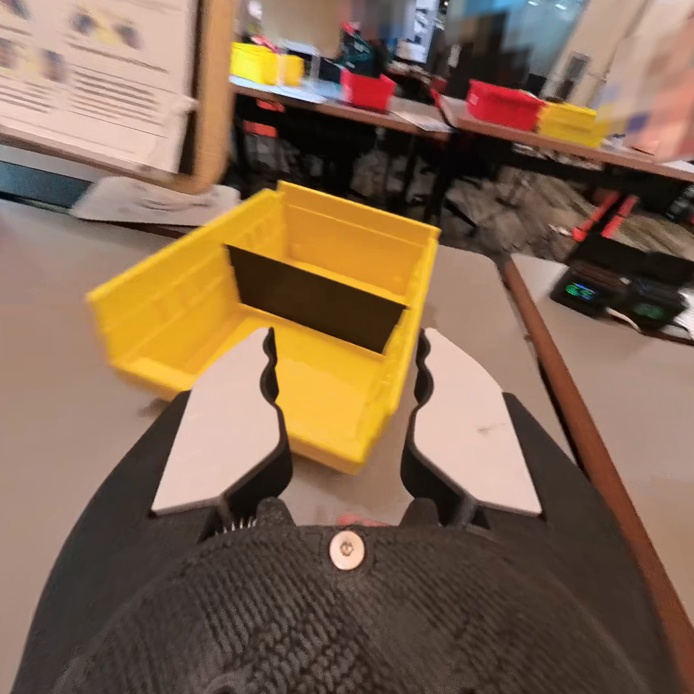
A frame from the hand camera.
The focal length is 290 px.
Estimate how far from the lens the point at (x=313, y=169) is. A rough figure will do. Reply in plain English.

As far as I can tell, the point at (x=313, y=169) is 1.88 meters from the camera.

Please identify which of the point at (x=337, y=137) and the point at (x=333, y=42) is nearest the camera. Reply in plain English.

In this photo, of the point at (x=337, y=137) and the point at (x=333, y=42), the one closer to the camera is the point at (x=333, y=42).

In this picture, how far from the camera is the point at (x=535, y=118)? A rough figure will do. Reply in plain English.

The distance from the camera to the point at (x=535, y=118) comes out to 1.28 meters.

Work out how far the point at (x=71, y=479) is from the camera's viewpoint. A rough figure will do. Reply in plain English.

Relative to the camera, the point at (x=71, y=479) sits at a depth of 0.21 meters.

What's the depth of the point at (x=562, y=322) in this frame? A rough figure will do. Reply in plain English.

Along the camera's viewing axis, the point at (x=562, y=322) is 0.42 meters out.

